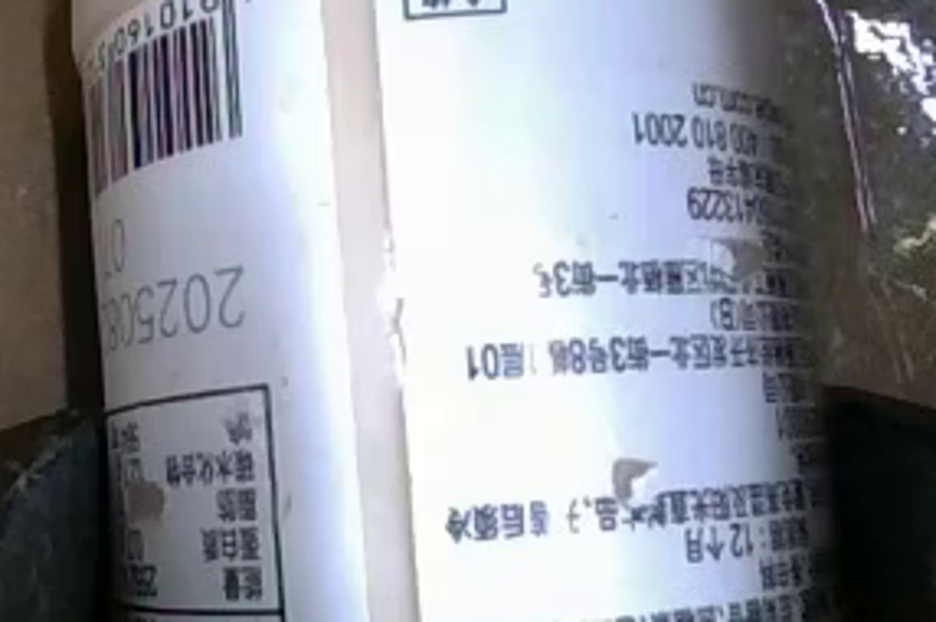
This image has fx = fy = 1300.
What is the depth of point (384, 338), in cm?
8.2
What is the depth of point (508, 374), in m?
0.08
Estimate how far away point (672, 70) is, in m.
0.09
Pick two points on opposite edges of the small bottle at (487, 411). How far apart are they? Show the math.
Real size ~ 5.0 cm
Edge pixels: (108, 431), (817, 395)
Size in pixels = sqrt((817 - 108)**2 + (431 - 395)**2) = 710 px
